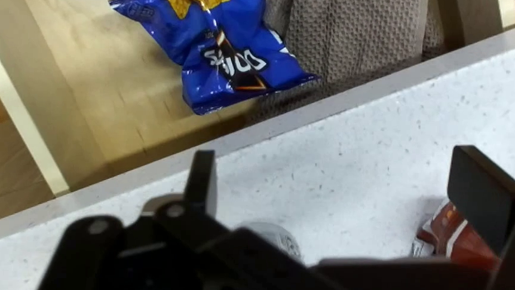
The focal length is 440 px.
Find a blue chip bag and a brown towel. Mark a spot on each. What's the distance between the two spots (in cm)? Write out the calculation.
Blue chip bag: pixel (198, 8), depth ≈ 32.8 cm
Brown towel: pixel (347, 7), depth ≈ 35.4 cm
Gap across the image ≈ 11.7 cm
Depth gap = 35.4 − 32.8 = 2.6 cm
Total distance = √(gap across the image² + depth gap²) = √(11.7² + 2.6²) = 12.0 cm
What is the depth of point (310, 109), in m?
0.282
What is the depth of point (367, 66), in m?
0.361
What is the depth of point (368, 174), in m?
0.278
